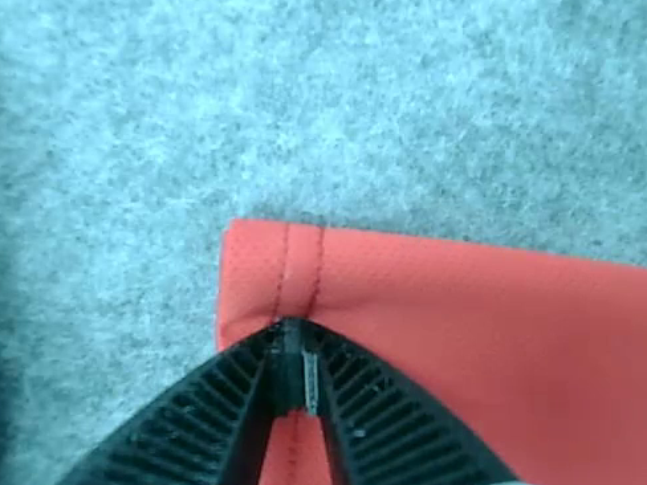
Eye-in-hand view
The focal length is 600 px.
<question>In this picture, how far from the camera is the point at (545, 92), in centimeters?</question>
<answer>11.6 cm.</answer>
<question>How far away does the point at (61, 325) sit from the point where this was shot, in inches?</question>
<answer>4.9 in.</answer>
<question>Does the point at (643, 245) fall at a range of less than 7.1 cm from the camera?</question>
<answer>No.</answer>
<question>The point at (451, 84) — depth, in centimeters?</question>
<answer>11.5 cm.</answer>
